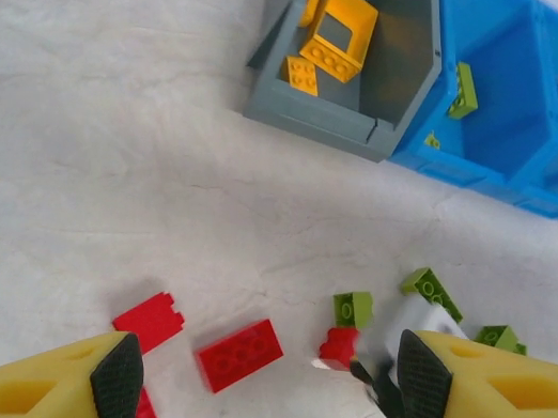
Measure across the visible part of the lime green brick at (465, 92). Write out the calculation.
Physical size ≈ 6.5 cm
Opposite edges: (461, 118), (470, 68)
Size in pixels = √((470 - 461)² + (118 - 68)²) = 51 px
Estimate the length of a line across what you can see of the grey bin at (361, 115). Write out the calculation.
Physical size ≈ 16.4 cm
Opposite edges: (261, 36), (439, 52)
Size in pixels = √((439 - 261)² + (52 - 36)²) = 179 px
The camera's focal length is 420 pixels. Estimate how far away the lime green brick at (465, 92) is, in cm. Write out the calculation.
Depth = focal length · physical size / size in pixels = 420 · 6.5 / 51 = 53.5 cm
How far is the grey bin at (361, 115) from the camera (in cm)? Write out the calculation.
Depth = focal length · physical size / size in pixels = 420 · 16.4 / 179 = 38.5 cm
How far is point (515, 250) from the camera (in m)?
0.522
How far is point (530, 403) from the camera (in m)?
0.068
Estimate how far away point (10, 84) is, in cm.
33.2
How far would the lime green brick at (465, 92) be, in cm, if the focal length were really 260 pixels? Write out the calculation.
Depth = focal length · physical size / size in pixels = 260 · 6.5 / 51 = 33.1 cm
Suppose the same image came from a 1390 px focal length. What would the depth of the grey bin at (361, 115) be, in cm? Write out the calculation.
Depth = focal length · physical size / size in pixels = 1390 · 16.4 / 179 = 127.4 cm
